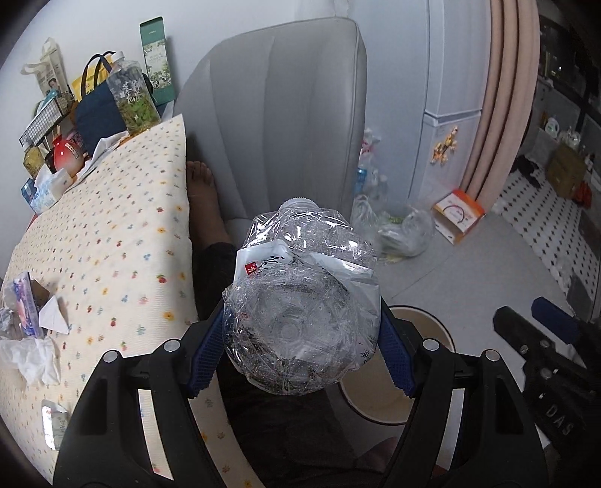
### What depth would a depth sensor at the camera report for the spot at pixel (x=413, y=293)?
Approx. 0.846 meters.

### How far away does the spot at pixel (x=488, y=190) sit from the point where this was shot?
Approx. 0.870 meters.

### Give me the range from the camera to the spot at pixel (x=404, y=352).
Approx. 0.071 meters.

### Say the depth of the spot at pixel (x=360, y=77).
Approx. 0.222 meters.

